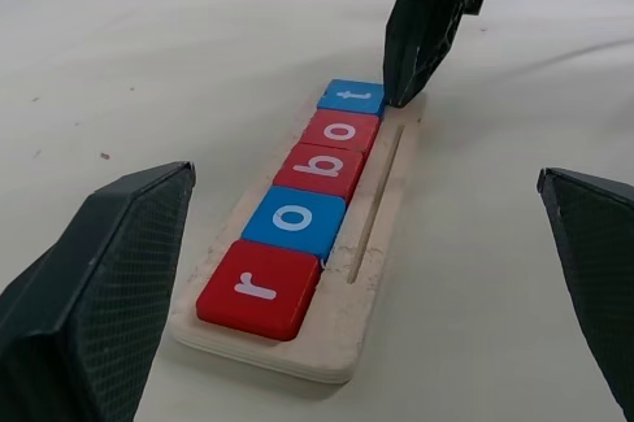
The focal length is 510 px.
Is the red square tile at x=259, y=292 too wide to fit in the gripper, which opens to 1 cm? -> Yes
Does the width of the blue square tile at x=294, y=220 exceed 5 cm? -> No
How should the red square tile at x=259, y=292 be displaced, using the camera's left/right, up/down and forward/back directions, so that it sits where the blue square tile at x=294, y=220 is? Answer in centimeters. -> right by 0.9, up by 2.0 and forward by 2.8
